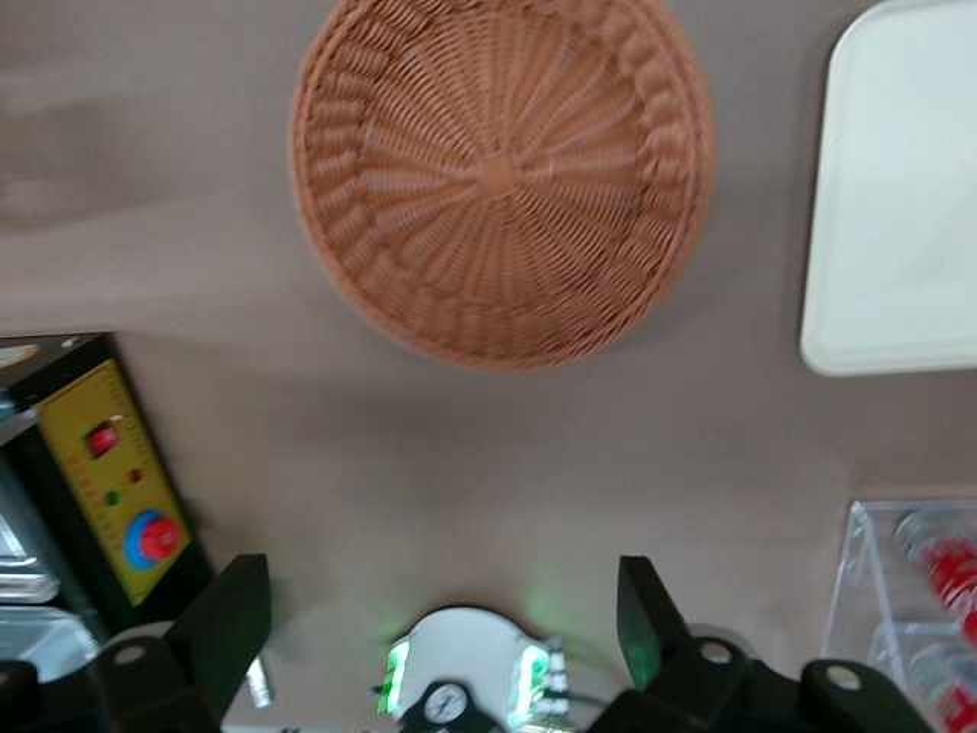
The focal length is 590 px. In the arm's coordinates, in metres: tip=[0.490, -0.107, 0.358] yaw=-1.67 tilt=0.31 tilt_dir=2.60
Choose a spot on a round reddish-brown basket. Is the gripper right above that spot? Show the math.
Round reddish-brown basket: pixel (501, 177)
Where the gripper would land: (533, 254)
Gap right in the picture ≈ -0.025 m
Gap up in the picture ≈ 0.059 m
Picture right, in the arm's axes = (cos(yaw), sin(yaw)) = (cos(-1.67), sin(-1.67)) = (-0.099, -0.995)
Picture up, in the arm's axes = (-sin(yaw), cos(yaw)) = (0.995, -0.099)
Move = gap right × picture right + gap up × picture up = -0.025 × (-0.099, -0.995) + 0.059 × (0.995, -0.099) = (0.061, 0.019) m
Goal = tip + move = (0.490, -0.107) + (0.061, 0.019) = (0.551, -0.088) m
Distance to move = √(0.061² + 0.019²) = 0.064 m
Lined up (within 0.02 m)? 0.064 ≥ 0.02, so no
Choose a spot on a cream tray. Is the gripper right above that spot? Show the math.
Cream tray: pixel (899, 229)
Where the gripper would land: (533, 254)
Gap right in the picture ≈ 0.272 m
Gap up in the picture ≈ 0.022 m
Picture right, in the arm's axes = (cos(yaw), sin(yaw)) = (cos(-1.67), sin(-1.67)) = (-0.099, -0.995)
Picture up, in the arm's axes = (-sin(yaw), cos(yaw)) = (0.995, -0.099)
Move = gap right × picture right + gap up × picture up = 0.272 × (-0.099, -0.995) + 0.022 × (0.995, -0.099) = (-0.005, -0.273) m
Goal = tip + move = (0.490, -0.107) + (-0.005, -0.273) = (0.485, -0.380) m
Distance to move = √((-0.005)² + (-0.273)²) = 0.273 m
Lined up (within 0.02 m)? 0.273 ≥ 0.02, so no
